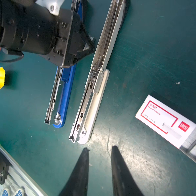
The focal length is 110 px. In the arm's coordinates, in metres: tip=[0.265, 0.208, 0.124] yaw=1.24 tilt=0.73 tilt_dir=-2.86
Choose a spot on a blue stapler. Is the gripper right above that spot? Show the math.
Blue stapler: at (65, 94)
Spot straight below the gripper: (126, 126)
Gap right in the image ~ -0.135 m
Gap up in the image ~ 0.057 m
Image right, in the arm's axes = (cos(yaw), sin(yaw)) = (cos(1.24), sin(1.24)) = (0.325, 0.946)
Image up, in the arm's axes = (-sin(yaw), cos(yaw)) = (-0.946, 0.325)
Move = gap right * image right + gap up * image up = -0.135 * (0.325, 0.946) + 0.057 * (-0.946, 0.325) = (-0.098, -0.109) m
Target = tip + move = (0.265, 0.208) + (-0.098, -0.109) = (0.167, 0.099) m
Length of the move = sqrt((-0.098)**2 + (-0.109)**2) = 0.147 m
Lined up (within 0.02 m)? 0.147 >= 0.02, so no
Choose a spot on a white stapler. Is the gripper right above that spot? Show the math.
White stapler: at (94, 101)
Spot straight below the gripper: (126, 126)
Gap right in the image ~ -0.059 m
Gap up in the image ~ 0.042 m
Image right, in the arm's axes = (cos(yaw), sin(yaw)) = (cos(1.24), sin(1.24)) = (0.325, 0.946)
Image up, in the arm's axes = (-sin(yaw), cos(yaw)) = (-0.946, 0.325)
Move = gap right * image right + gap up * image up = -0.059 * (0.325, 0.946) + 0.042 * (-0.946, 0.325) = (-0.059, -0.042) m
Target = tip + move = (0.265, 0.208) + (-0.059, -0.042) = (0.206, 0.166) m
Length of the move = sqrt((-0.059)**2 + (-0.042)**2) = 0.072 m
Lined up (within 0.02 m)? 0.072 >= 0.02, so no
